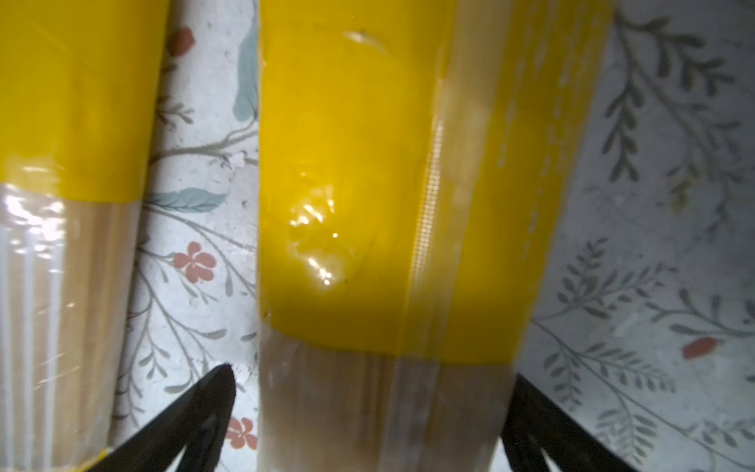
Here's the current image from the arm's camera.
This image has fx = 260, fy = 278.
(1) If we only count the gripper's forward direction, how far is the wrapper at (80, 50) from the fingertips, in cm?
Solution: 0.9 cm
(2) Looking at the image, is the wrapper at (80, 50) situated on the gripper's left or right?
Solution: left
